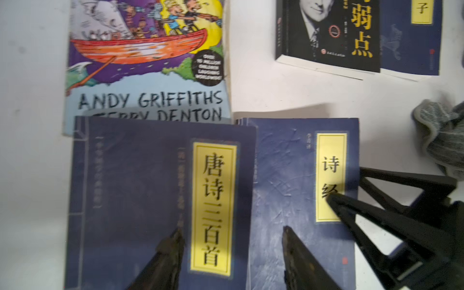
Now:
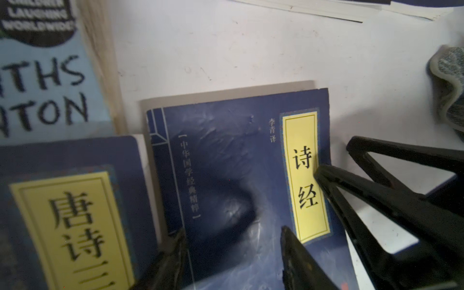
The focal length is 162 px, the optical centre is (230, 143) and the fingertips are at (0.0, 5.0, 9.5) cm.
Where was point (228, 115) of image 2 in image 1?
[282, 127]
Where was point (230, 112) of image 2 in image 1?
[283, 125]
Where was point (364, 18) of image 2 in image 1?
[364, 77]
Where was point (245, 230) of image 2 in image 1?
[282, 199]
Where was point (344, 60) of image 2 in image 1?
[349, 103]
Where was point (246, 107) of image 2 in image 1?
[293, 124]
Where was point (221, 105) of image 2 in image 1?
[279, 121]
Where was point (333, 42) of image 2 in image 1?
[342, 90]
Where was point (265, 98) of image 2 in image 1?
[306, 120]
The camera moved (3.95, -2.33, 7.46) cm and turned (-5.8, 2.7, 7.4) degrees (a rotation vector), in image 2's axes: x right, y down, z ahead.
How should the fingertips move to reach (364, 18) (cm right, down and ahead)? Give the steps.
Match in image 1: (364, 77)
Lens distortion: small
Corrected for the turn = (364, 77) rotated by (5.8, -2.7, -7.4) degrees = (348, 43)
Parallax in y = 43 − 18 = 25 px
Pixels from centre = 43 − 143 = -100 px
Depth = (focal length × move down − pixels from centre × move ahead) / parallax = (162 × (-2.33) − (-100) × 7.46) / 25 = (-377.46 − (-746)) / 25 = 368.54 / 25 = 14.7 cm
Right of the camera ≈ 12.1 cm
Down from the camera ≈ -10.6 cm
From the fingertips = (right, down, depth) − fingertips = (12.1, -10.6, 14.7) − (0.0, 5.0, 9.5) = (12.1, -15.6, 5.2) cm
Between the fingers? no
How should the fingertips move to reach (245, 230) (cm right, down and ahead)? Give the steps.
Match in image 1: (282, 199)
Lens distortion: small
Corrected for the turn = (282, 199) rotated by (5.8, -2.7, -7.4) degrees = (278, 174)
Parallax in y = 174 − 230 = -56 px
Pixels from centre = 174 − 143 = 31 px
Depth = (focal length × move down − pixels from centre × move ahead) / parallax = (162 × (-2.33) − 31 × 7.46) / (-56) = (-377.46 − 231.26) / (-56) = -608.72 / (-56) = 10.9 cm
Right of the camera ≈ 1.0 cm
Down from the camera ≈ 5.5 cm
From the fingertips = (right, down, depth) − fingertips = (1.0, 5.5, 10.9) − (0.0, 5.0, 9.5) = (1.0, 0.5, 1.4) cm
Between the fingers? maybe
